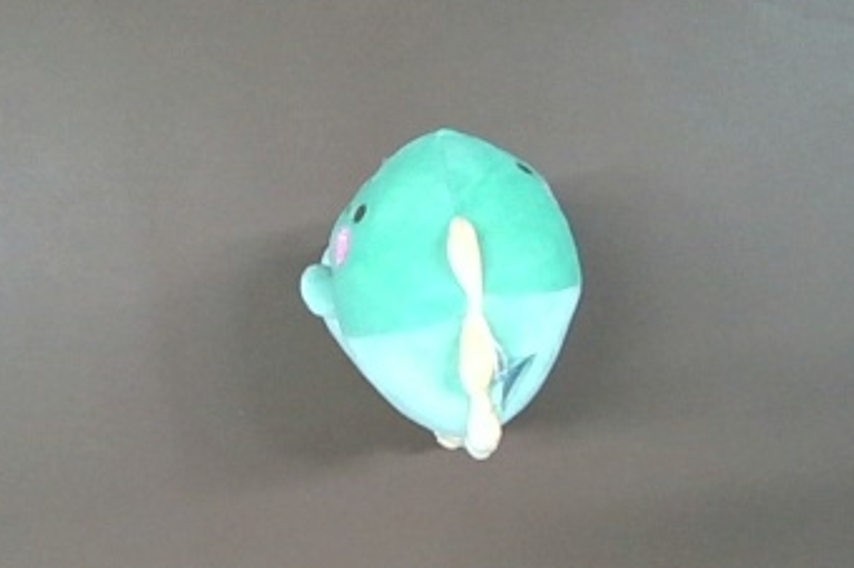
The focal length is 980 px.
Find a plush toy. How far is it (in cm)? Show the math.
Location: (445, 287)
Edges: (376, 386), (536, 173)
Span in the image = √((536 − 376)² + (386 − 173)²) = 266 px
Real span ≈ 10.8 cm
Depth = focal length × real span ÷ span in the image = 980 × 10.8 ÷ 266 = 39.8 cm
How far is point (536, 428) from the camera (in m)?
0.555
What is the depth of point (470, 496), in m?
0.562
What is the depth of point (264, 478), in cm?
57.0
